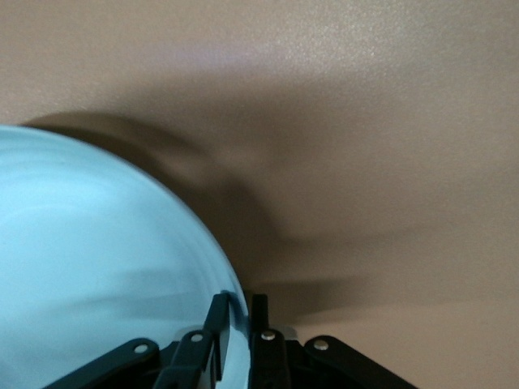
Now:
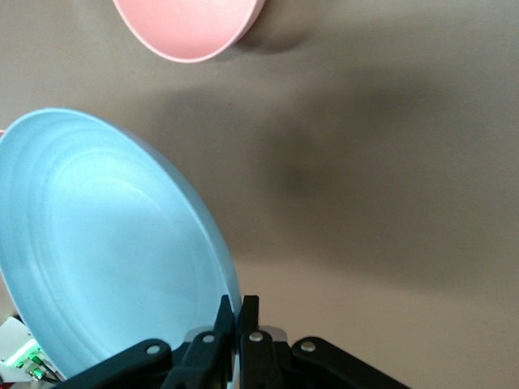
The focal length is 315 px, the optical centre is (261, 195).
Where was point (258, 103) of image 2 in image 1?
out of view
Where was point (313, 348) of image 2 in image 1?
on the gripper
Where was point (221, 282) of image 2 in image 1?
moved
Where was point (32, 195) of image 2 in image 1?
out of view
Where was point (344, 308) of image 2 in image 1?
out of view
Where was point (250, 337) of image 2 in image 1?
on the gripper
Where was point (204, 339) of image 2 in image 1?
on the gripper
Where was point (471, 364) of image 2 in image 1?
out of view
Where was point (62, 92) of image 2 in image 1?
out of view
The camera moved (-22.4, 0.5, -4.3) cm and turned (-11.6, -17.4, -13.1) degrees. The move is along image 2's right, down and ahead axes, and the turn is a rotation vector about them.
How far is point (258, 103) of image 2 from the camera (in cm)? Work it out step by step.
Same point in image 1: out of view, so can't triangulate
Depth ≈ 29.1 cm
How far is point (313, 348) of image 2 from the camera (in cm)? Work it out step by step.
Same point in image 1: it moves with the camera, so can't triangulate
Depth ≈ 10.6 cm
